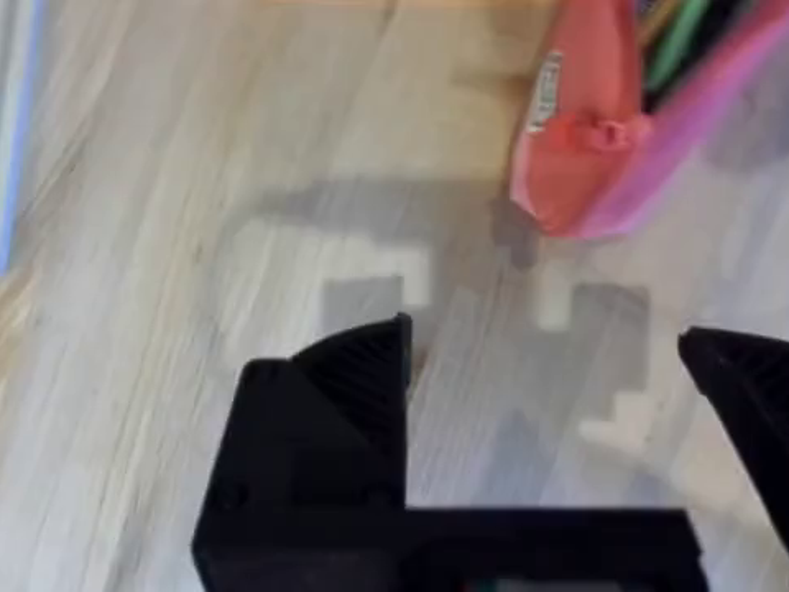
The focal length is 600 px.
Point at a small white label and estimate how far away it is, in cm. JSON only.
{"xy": [546, 89], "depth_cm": 30.2}
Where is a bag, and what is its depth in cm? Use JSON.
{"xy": [609, 134], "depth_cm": 25.2}
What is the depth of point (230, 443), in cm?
12.9
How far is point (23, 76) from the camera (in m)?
0.338
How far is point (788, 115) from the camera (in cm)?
34.0
